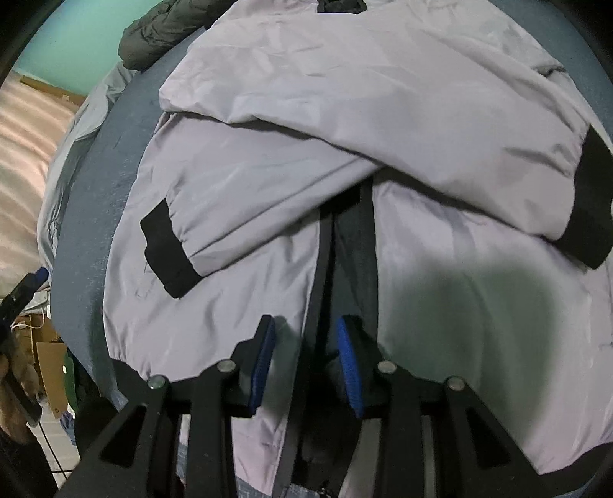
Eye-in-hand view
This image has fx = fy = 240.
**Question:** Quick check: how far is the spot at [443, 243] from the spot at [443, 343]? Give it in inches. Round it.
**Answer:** approximately 2in

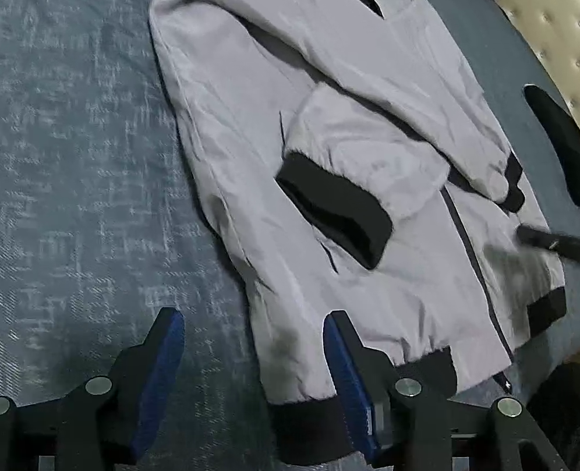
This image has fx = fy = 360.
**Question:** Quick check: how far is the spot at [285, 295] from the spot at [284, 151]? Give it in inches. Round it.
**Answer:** approximately 4in

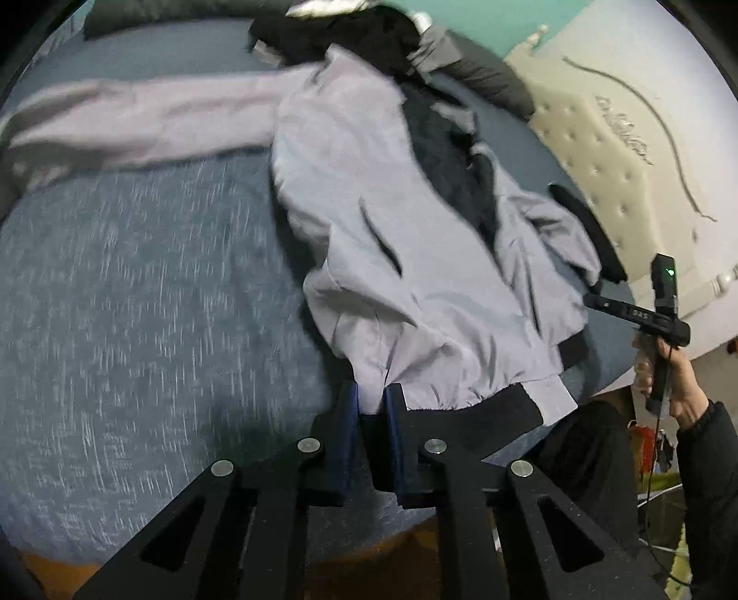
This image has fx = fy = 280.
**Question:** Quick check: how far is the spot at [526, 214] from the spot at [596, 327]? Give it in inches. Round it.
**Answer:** approximately 11in

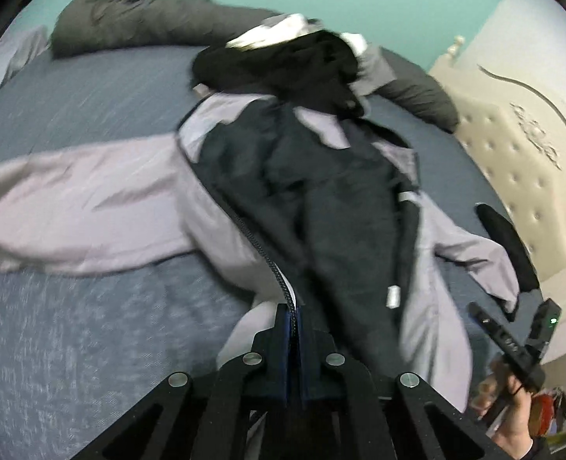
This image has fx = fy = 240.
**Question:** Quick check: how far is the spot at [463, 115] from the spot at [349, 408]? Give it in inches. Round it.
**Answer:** approximately 53in

